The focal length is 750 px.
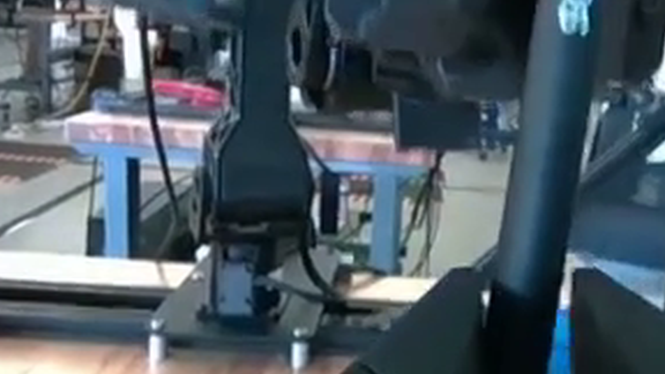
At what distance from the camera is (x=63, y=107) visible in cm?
554.8

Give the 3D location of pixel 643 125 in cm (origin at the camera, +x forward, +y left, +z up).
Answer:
(53.9, -23.6, 4.7)

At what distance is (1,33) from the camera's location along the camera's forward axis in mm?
5400

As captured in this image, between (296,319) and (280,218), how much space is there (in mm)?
81

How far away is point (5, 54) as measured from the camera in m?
5.42

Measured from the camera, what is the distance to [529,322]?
0.10 meters

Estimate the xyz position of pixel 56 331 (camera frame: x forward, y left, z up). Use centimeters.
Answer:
(62.7, 20.9, -11.2)

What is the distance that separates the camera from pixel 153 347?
0.59 meters

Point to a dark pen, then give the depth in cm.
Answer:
[541, 192], 9.5 cm

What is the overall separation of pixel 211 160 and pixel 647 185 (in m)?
0.35

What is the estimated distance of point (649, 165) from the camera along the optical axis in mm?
567

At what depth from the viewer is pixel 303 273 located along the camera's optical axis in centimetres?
63.9

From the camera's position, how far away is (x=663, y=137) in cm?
53.9

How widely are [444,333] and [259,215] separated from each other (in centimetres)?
52.8
